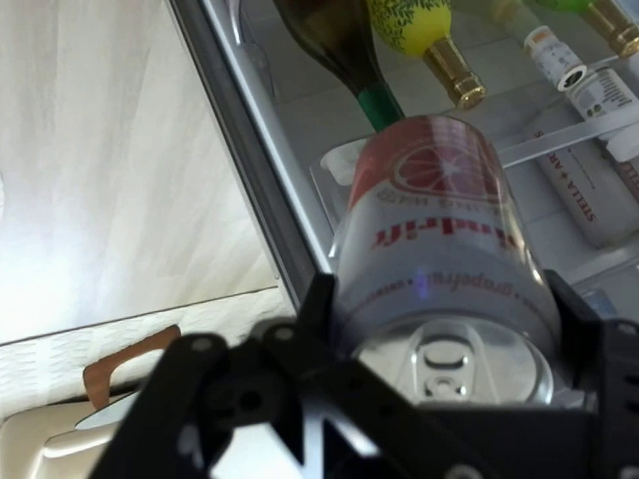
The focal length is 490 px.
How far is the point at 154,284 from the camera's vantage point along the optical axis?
8.629 feet

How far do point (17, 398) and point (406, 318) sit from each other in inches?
147.59

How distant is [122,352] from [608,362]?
136.78 inches

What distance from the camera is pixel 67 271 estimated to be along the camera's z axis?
7.174 ft

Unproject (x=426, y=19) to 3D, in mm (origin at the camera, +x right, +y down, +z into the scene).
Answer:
(96, -197, 435)

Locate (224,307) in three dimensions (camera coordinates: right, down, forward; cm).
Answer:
(-63.7, 45.6, 331.9)

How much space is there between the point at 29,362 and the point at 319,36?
9.812 ft

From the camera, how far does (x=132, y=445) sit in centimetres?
8.6

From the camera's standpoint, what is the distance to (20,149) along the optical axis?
151.2 centimetres

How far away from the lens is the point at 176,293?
2.844m

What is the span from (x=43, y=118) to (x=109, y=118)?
0.178m

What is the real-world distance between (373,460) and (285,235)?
0.375 m

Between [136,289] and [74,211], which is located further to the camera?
[136,289]

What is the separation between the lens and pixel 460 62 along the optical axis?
42.7 centimetres

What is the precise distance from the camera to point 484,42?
1.572ft

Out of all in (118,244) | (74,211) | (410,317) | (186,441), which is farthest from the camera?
(118,244)

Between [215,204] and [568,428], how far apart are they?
2216 mm

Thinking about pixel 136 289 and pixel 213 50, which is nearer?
pixel 213 50

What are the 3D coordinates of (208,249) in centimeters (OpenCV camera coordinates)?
(-57.6, 5.0, 255.8)

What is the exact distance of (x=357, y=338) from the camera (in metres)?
0.128

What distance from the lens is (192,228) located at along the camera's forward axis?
7.579 ft

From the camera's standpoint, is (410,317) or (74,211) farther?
(74,211)

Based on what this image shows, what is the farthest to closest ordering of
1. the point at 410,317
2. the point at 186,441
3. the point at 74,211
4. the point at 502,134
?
1. the point at 74,211
2. the point at 502,134
3. the point at 410,317
4. the point at 186,441
